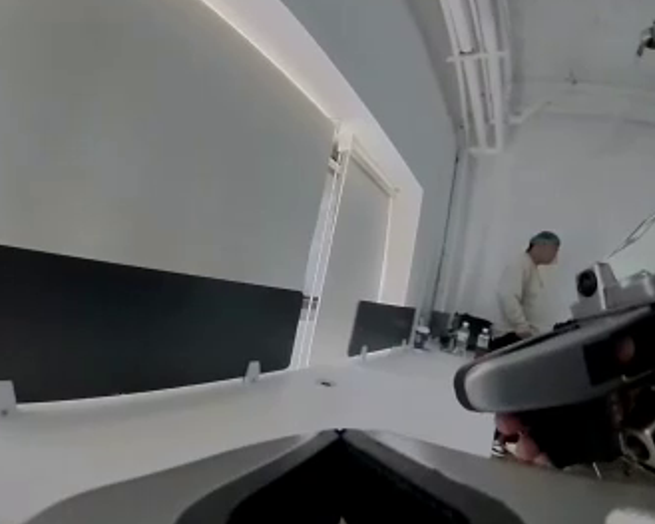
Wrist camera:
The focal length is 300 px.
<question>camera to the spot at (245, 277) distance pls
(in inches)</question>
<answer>The spot at (245, 277) sits about 36.7 in away.</answer>
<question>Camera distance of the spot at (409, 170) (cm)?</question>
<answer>Its depth is about 167.5 cm.</answer>
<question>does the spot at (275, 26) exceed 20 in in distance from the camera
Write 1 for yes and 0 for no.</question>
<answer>1</answer>
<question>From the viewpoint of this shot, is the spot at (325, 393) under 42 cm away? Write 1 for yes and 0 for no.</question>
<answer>0</answer>
